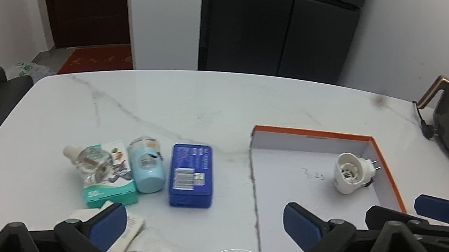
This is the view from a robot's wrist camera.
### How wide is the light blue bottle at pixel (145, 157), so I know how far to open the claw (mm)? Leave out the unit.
42

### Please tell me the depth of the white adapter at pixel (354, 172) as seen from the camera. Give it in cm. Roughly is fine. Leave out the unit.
35

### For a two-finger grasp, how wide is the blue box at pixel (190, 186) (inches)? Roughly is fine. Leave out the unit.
2

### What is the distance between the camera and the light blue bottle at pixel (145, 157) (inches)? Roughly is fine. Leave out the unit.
14

